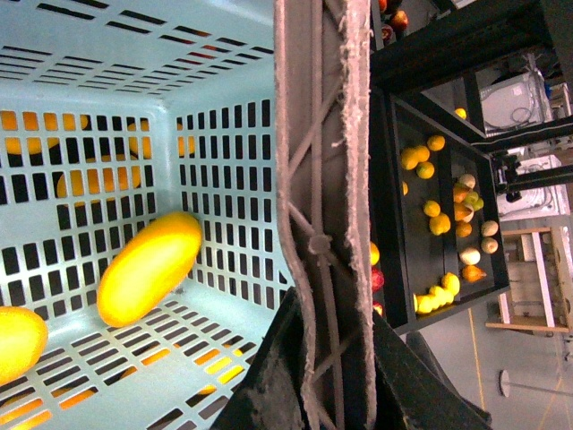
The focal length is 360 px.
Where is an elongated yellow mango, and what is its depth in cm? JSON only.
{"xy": [158, 259], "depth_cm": 30.1}
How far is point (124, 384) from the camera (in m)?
0.255
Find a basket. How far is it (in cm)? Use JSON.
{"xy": [102, 75], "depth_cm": 25.3}
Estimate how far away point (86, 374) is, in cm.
26.3
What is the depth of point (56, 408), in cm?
23.3
